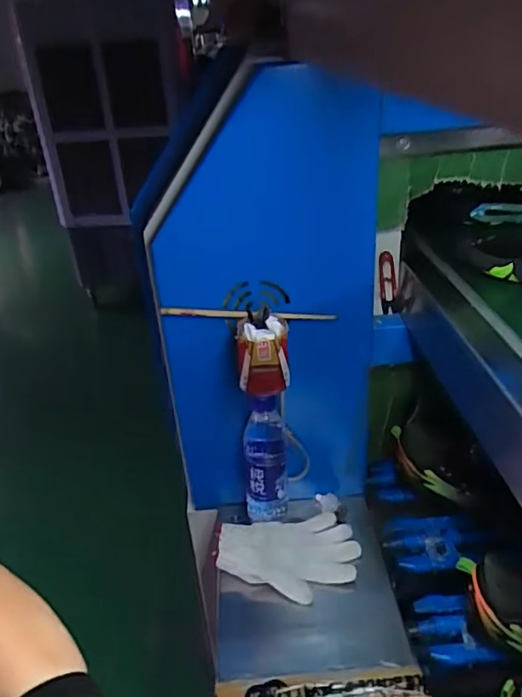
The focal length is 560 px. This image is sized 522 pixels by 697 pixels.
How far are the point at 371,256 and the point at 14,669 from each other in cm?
56.4

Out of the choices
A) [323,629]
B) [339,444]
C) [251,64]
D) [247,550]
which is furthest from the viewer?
[323,629]

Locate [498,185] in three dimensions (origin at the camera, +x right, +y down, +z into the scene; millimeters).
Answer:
(298, -204, 696)

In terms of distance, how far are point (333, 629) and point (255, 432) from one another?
50.1cm

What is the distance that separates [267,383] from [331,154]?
0.937 feet

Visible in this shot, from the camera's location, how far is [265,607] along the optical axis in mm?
1087

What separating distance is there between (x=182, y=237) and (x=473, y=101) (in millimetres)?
366

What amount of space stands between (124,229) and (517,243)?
227.2 centimetres

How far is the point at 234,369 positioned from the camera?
78.9 cm

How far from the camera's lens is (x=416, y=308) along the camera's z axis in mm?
771

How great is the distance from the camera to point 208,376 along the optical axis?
0.808m

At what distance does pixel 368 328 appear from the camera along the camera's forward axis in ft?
2.504

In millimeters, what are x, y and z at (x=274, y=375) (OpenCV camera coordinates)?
(17, 34, 697)

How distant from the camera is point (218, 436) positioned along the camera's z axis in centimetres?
86.1

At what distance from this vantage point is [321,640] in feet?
3.446

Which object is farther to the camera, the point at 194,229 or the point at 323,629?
the point at 323,629

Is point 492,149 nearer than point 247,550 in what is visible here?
Yes

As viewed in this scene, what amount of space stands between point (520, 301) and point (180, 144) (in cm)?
47.2

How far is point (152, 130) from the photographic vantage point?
8.659 ft

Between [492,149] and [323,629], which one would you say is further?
[323,629]

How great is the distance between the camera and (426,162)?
2.179ft

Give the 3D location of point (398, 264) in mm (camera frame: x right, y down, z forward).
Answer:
(185, -113, 744)

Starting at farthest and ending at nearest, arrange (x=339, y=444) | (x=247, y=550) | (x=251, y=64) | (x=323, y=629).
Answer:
(x=323, y=629) > (x=339, y=444) > (x=247, y=550) > (x=251, y=64)
